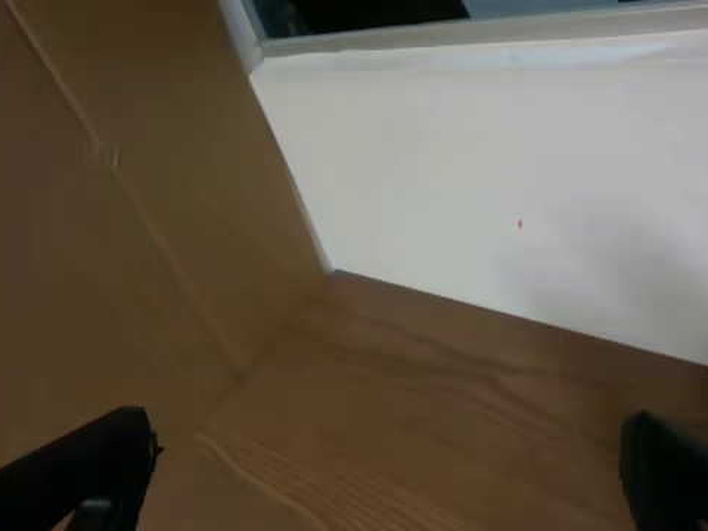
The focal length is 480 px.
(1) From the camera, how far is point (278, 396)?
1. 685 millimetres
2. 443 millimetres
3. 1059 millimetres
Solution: 1
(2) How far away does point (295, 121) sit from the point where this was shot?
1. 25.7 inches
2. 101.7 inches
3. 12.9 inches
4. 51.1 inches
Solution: 1
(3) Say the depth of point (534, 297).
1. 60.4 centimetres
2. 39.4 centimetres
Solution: 1
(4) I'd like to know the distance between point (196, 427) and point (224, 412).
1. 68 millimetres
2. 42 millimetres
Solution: 2
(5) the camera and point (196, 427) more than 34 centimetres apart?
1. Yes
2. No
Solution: 1
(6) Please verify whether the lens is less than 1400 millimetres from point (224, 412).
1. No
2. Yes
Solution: 2
